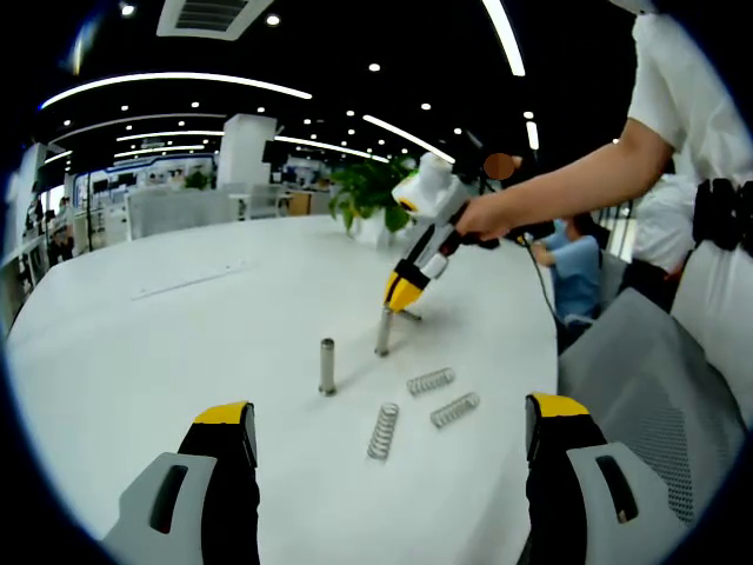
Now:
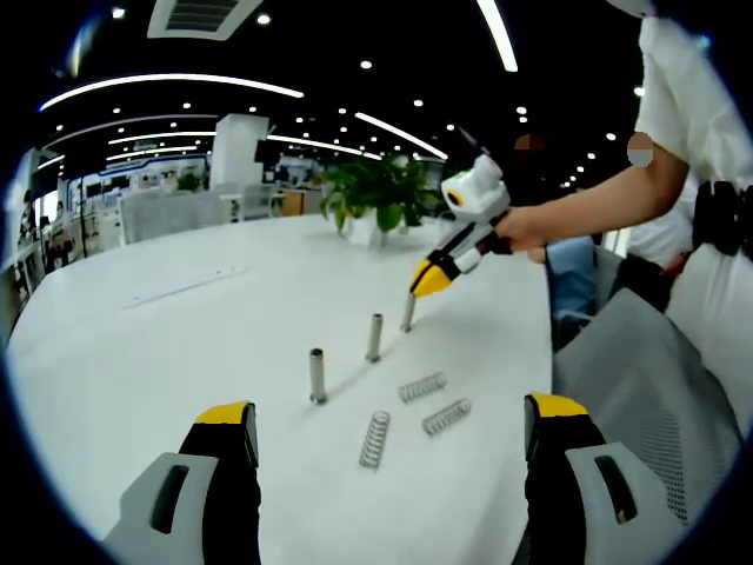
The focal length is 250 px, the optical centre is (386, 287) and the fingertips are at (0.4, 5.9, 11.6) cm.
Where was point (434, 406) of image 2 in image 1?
[443, 400]
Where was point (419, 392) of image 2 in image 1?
[427, 386]
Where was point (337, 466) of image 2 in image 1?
[344, 458]
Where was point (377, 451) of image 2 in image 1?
[385, 443]
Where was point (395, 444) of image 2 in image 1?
[404, 437]
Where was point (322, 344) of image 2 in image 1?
[333, 334]
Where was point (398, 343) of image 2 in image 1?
[407, 337]
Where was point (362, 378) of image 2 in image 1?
[371, 371]
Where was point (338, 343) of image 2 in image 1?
[346, 336]
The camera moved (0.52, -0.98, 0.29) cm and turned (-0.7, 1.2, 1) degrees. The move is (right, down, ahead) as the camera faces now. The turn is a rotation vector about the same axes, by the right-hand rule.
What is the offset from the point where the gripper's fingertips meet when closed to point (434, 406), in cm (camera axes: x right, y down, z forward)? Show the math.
Match in image 1: (443, 400)
Lens distortion: too large to triangulate
Depth ≈ 22.5 cm
Right of the camera ≈ 4.7 cm
Down from the camera ≈ 11.8 cm
From the fingertips = (right, down, depth) - fingertips = (4.7, 11.8, 22.5) - (0.4, 5.9, 11.6) = (4.3, 5.9, 10.9) cm
Between the fingers? no
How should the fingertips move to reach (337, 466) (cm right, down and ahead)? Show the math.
Match in image 1: (344, 458)
Lens distortion: too large to triangulate
Depth ≈ 15.1 cm
Right of the camera ≈ -3.8 cm
Down from the camera ≈ 13.6 cm
From the fingertips = (right, down, depth) - fingertips = (-3.8, 13.6, 15.1) - (0.4, 5.9, 11.6) = (-4.2, 7.7, 3.5) cm
Between the fingers? no
